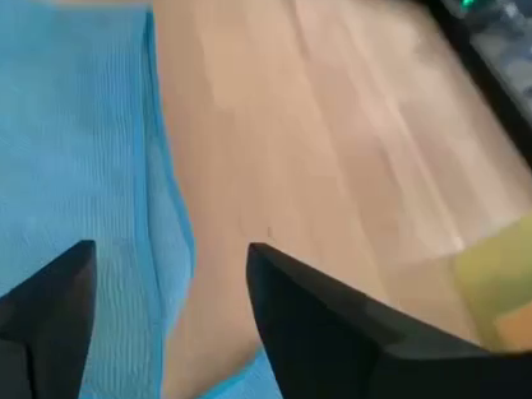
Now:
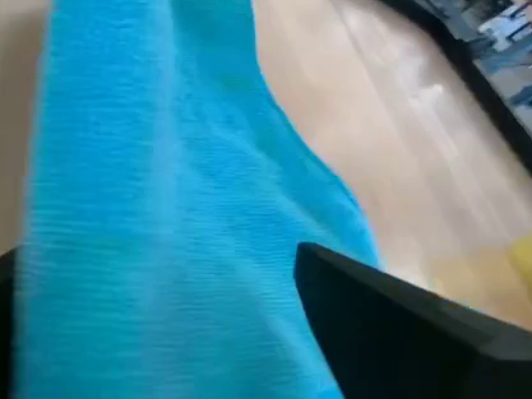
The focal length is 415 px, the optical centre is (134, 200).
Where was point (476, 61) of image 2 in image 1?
[473, 39]
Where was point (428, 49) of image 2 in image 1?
[418, 30]
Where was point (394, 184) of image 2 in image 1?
[307, 208]
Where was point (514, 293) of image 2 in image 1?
[446, 316]
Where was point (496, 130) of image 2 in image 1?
[494, 116]
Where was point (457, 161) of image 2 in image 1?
[416, 165]
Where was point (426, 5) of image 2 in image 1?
out of view
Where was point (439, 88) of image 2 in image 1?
[419, 78]
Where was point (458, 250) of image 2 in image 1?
[377, 274]
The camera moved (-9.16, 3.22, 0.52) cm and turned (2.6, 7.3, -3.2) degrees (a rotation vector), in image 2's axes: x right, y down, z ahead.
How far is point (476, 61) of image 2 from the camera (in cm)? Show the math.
Same point in image 1: (473, 39)
Lens distortion: small
With the camera's turn undone = (473, 39) rotated by (-2.6, -7.3, 3.2) degrees = (396, 89)
Disparity in x = 396 − 476 = -80 px
Pixels from centre = 396 − 134 = 262 px
Depth = (focal length × move right − pixels from centre × move ahead) / disparity = (415 × (-9.16) − 262 × 0.52) / (-80) = (-3801.4 − 136.24) / (-80) = -3937.64 / (-80) = 49.2 cm
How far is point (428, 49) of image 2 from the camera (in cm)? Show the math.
Same point in image 1: (418, 30)
Lens distortion: small
With the camera's turn undone = (418, 30) rotated by (-2.6, -7.3, 3.2) degrees = (350, 76)
Disparity in x = 350 − 428 = -78 px
Pixels from centre = 350 − 134 = 216 px
Depth = (focal length × move right − pixels from centre × move ahead) / disparity = (415 × (-9.16) − 216 × 0.52) / (-78) = (-3801.4 − 112.32) / (-78) = -3913.72 / (-78) = 50.2 cm
